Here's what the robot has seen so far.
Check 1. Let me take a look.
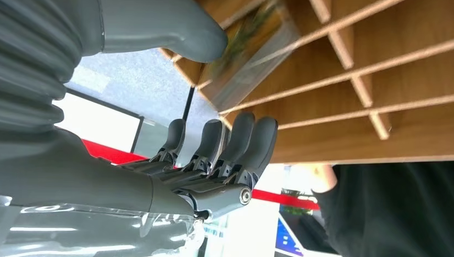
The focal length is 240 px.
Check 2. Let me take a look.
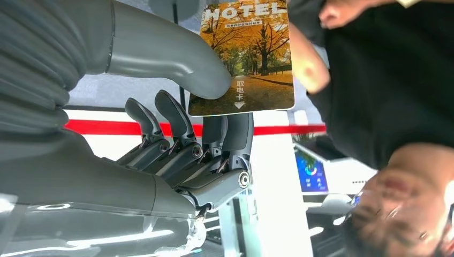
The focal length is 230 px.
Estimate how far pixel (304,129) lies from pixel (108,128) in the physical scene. Close to 34.1 in.
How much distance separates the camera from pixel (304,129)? Looks like 44.7 in.
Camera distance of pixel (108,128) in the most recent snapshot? Maybe 26.4 in.
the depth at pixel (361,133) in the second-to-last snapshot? Maybe 5.8 in.
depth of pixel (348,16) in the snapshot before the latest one 3.7 in from the camera.
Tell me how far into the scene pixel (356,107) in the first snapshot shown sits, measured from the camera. Around 5.0 in.
